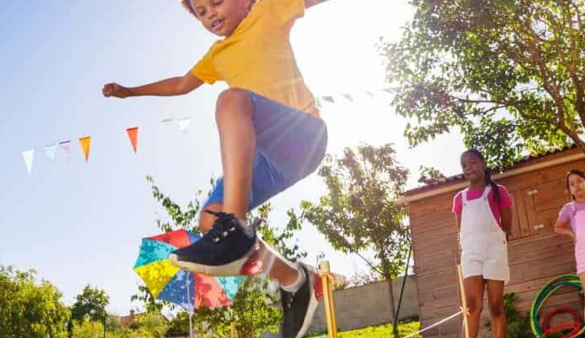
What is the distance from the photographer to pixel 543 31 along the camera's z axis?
10268mm

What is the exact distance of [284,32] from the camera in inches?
99.4

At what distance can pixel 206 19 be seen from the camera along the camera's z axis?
8.40 ft

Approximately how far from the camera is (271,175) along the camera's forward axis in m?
2.40

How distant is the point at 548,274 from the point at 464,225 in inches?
206

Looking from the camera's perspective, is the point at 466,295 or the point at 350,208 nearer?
the point at 466,295

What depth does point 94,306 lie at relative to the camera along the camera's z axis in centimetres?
4308

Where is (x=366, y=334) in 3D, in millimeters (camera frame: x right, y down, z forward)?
(2100, 4753, 20984)

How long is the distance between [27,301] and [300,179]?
1368 inches

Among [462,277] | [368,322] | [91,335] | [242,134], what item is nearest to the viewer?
[242,134]

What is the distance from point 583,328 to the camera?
361 inches

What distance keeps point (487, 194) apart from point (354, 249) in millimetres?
14346

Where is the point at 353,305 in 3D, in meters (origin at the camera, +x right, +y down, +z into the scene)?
(2.13, 4.82, 25.69)

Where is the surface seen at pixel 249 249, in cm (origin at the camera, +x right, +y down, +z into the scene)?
(-13, 24, 217)

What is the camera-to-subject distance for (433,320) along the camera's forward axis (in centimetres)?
1181

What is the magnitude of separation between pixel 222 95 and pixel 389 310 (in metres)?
23.7

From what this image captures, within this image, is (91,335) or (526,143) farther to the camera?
(91,335)

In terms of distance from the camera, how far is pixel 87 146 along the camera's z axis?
5581 mm

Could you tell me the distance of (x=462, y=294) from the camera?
6.09 metres

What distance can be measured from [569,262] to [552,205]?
88cm

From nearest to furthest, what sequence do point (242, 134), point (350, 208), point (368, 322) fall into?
1. point (242, 134)
2. point (350, 208)
3. point (368, 322)

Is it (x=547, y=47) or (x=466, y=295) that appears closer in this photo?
(x=466, y=295)

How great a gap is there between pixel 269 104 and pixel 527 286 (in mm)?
9762
